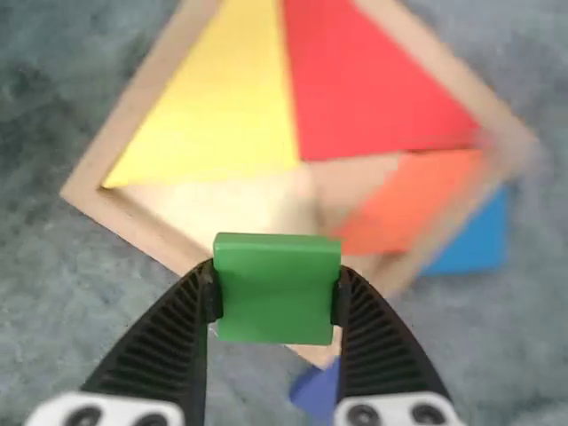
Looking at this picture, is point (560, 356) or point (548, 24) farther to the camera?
point (560, 356)

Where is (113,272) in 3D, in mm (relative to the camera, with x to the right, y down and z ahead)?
(-65, 25, 159)

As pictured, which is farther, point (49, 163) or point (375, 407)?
point (49, 163)

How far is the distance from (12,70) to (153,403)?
0.403ft

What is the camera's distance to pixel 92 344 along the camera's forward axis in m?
0.169

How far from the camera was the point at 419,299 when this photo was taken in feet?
0.555

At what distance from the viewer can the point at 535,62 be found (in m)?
0.140

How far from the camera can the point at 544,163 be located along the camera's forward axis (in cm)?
15.2

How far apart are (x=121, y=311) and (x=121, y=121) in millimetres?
77

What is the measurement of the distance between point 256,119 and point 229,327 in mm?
68

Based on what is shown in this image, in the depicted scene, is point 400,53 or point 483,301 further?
point 483,301

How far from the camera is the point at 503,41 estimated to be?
0.451 feet

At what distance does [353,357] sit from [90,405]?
0.174ft

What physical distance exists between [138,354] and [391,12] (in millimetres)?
120

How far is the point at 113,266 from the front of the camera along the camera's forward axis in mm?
158

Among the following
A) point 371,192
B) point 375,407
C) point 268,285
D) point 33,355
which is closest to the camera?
point 375,407

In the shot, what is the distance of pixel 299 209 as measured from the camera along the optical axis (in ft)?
0.499

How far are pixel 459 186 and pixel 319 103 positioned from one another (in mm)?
58

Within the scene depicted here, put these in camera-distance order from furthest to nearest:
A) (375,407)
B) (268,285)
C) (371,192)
(371,192) > (268,285) > (375,407)

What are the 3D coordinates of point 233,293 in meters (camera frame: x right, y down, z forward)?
(-0.013, 0.025, 0.120)

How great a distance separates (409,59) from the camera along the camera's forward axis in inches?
5.12

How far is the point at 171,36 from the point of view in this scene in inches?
5.01

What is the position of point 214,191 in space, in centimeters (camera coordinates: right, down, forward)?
(-2.4, -0.6, 15.0)
